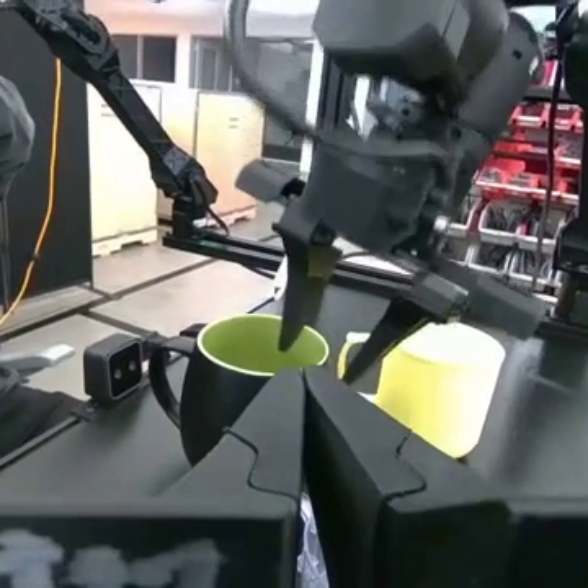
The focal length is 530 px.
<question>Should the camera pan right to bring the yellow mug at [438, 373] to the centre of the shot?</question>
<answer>Yes</answer>
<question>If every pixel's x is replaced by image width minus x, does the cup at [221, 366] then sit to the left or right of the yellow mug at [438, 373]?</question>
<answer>Right</answer>
